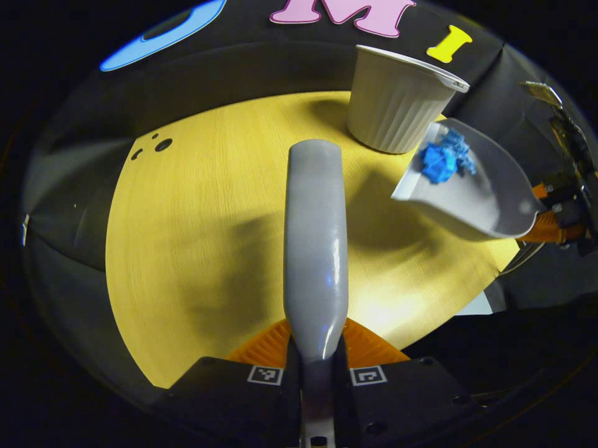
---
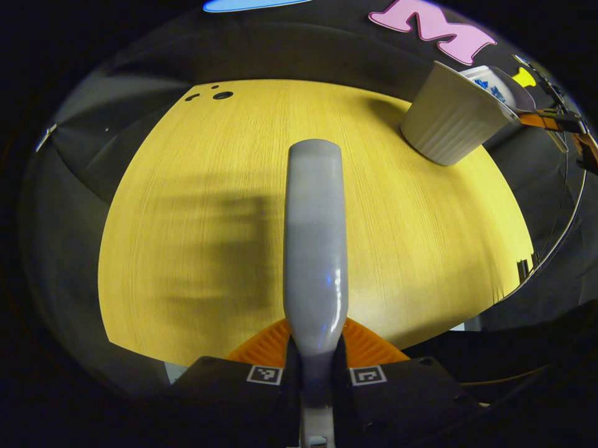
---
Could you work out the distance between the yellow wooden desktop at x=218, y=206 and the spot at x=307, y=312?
Estimated: 20.2 cm.
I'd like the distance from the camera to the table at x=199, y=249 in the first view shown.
Around 19.1 cm.
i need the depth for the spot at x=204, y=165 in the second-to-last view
Maybe 23.6 cm.
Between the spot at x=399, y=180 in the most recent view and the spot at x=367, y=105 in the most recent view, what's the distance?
Straight line: 26.3 cm.
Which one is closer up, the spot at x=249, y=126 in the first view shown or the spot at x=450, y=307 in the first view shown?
The spot at x=450, y=307 in the first view shown sits closer.
